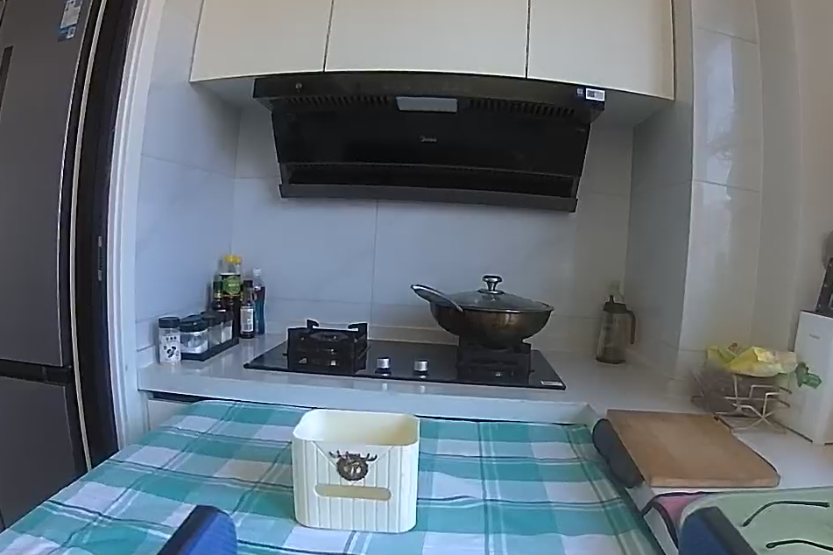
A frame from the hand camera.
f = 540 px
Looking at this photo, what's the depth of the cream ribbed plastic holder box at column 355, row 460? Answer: 64.9 centimeters
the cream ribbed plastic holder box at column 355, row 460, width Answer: 15.9 centimeters
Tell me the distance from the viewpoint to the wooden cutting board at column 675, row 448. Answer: 80.4 centimeters
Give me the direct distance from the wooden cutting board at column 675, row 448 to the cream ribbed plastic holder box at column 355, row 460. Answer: 50.3 centimeters
